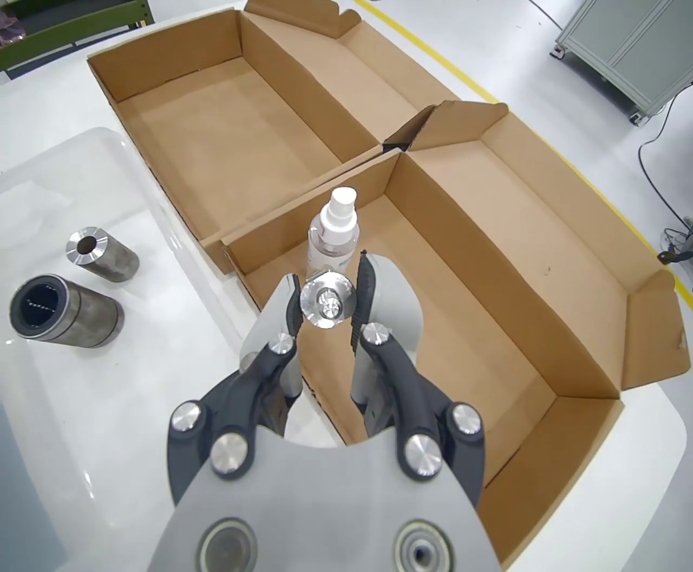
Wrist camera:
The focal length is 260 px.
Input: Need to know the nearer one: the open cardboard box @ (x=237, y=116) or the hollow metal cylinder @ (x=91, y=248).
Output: the hollow metal cylinder
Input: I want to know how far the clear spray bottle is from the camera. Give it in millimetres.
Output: The clear spray bottle sits about 178 millimetres away.
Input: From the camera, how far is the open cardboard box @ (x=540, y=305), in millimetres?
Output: Around 236 millimetres.
